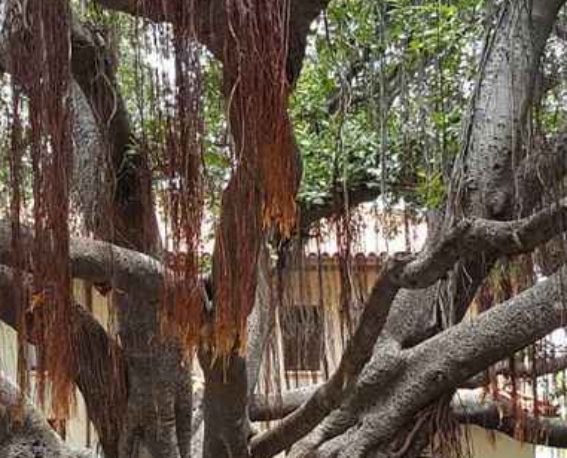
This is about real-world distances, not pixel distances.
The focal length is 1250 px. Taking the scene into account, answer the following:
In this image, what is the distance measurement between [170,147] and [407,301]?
5.47m

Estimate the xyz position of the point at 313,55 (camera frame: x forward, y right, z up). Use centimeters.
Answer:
(1037, 24, 142)

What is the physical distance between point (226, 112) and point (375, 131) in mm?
5522

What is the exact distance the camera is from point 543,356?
8823 millimetres

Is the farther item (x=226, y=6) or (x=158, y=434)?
(x=158, y=434)

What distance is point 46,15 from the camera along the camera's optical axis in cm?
391

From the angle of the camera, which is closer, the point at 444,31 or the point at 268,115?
the point at 268,115

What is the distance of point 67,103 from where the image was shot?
3.83 meters

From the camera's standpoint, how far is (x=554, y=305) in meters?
7.46

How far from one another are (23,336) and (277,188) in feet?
4.01

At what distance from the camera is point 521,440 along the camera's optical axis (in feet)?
30.0

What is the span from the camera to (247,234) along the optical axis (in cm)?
370

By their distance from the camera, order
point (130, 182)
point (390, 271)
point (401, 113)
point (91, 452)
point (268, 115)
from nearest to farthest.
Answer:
point (268, 115) < point (390, 271) < point (130, 182) < point (401, 113) < point (91, 452)

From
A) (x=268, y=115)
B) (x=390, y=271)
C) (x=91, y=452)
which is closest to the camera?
(x=268, y=115)

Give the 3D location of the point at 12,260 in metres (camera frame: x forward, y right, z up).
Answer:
(4.42, -0.97, -0.11)

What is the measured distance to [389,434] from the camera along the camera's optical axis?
27.9 feet

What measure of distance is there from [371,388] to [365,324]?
2290 mm

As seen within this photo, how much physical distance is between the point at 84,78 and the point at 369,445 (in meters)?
3.50

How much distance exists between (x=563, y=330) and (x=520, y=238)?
4.06 meters

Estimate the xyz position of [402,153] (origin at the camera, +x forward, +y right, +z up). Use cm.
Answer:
(840, 79, 50)

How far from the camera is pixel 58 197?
3632mm

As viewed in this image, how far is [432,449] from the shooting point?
356 inches

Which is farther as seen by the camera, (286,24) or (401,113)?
(401,113)
